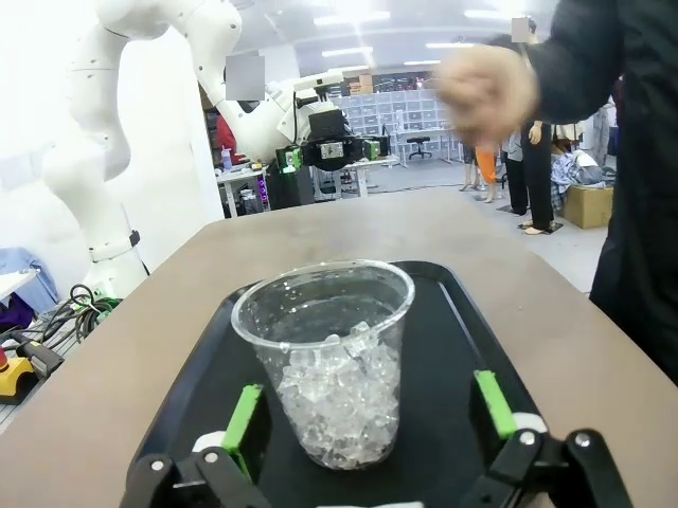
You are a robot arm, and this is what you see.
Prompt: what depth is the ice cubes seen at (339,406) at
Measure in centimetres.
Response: 18

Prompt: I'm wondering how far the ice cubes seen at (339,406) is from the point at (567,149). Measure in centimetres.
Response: 439

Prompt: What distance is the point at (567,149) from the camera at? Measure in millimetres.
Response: 3523

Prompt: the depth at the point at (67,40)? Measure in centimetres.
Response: 133

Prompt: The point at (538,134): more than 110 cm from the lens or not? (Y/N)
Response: Y

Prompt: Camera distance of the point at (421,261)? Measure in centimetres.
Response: 44

